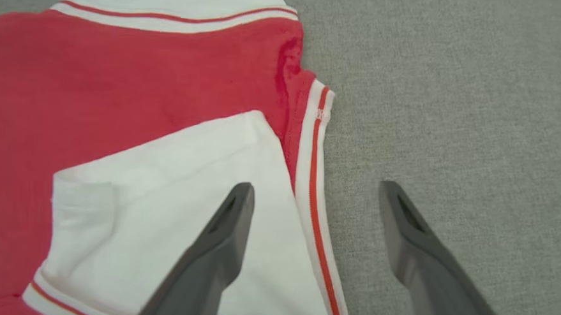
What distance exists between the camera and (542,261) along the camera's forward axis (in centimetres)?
15.7

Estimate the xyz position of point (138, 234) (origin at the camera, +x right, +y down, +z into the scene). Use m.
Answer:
(-0.074, 0.040, 0.168)

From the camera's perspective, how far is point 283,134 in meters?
0.17

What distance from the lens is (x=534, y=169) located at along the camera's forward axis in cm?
17.1

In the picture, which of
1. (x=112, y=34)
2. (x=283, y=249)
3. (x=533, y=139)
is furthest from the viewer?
(x=112, y=34)

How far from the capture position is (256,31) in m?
0.20

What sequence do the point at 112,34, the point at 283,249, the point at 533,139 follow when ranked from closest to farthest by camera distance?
the point at 283,249, the point at 533,139, the point at 112,34

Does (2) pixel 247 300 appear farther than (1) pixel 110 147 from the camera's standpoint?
No

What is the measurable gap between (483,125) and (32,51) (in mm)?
293

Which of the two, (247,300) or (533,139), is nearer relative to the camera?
(247,300)

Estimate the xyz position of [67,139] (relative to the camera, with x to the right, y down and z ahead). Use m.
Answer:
(-0.125, -0.011, 0.192)

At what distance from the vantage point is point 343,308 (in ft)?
0.49

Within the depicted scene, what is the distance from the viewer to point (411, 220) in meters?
0.09

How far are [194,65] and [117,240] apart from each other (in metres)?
0.11

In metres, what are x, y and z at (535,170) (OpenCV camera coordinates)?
(0.148, 0.008, 0.171)

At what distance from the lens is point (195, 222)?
16.5cm

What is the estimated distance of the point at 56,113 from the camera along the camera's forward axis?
19.8cm

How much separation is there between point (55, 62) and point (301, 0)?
6.56 inches

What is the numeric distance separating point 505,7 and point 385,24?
0.290 ft

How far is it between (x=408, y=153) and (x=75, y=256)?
18.6cm

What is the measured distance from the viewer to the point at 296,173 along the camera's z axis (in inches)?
6.50

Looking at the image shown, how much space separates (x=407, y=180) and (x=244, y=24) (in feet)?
0.46
